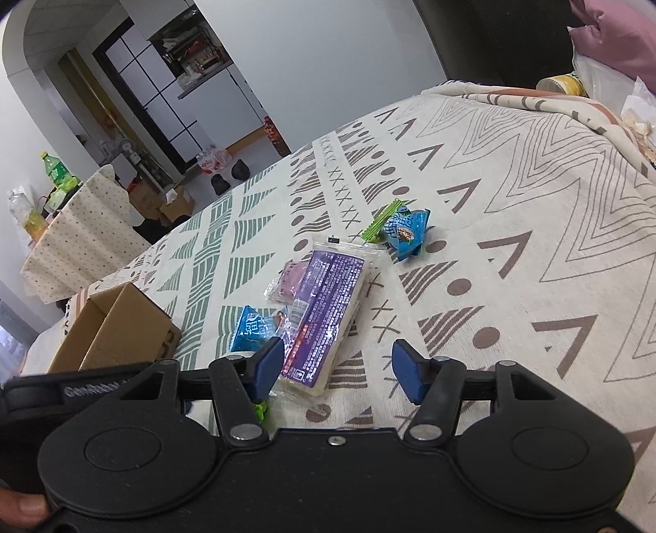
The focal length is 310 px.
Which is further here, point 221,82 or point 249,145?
point 249,145

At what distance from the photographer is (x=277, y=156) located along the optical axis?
6.337ft

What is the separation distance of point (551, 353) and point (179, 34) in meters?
3.323

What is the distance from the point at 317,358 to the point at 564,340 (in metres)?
0.160

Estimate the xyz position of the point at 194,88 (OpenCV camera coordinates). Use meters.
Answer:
(-1.208, -1.527, 2.054)

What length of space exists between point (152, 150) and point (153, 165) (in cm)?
17.7

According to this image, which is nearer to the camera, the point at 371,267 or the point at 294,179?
the point at 371,267

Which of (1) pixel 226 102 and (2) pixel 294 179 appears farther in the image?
(1) pixel 226 102

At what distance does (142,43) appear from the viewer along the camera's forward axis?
195.3 cm

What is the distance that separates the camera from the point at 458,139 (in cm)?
30.4

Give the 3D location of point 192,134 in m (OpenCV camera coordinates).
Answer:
(-1.550, -1.449, 2.796)

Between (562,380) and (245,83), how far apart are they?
8.934ft

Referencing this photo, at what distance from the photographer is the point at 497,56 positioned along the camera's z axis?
0.366m

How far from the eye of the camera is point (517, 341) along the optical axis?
0.522 feet

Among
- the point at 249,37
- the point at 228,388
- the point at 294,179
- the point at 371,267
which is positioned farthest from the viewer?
the point at 249,37

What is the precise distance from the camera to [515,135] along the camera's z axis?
0.235 metres

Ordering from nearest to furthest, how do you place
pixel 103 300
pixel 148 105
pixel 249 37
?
pixel 103 300 < pixel 249 37 < pixel 148 105

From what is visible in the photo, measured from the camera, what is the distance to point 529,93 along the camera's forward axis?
259 millimetres

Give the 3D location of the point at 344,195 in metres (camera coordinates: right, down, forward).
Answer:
(0.009, -0.088, 0.359)

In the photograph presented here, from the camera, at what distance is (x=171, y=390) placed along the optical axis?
6.9 cm

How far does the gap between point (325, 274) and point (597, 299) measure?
196 millimetres

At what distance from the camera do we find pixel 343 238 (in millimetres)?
309

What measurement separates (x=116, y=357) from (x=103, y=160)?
2965 millimetres
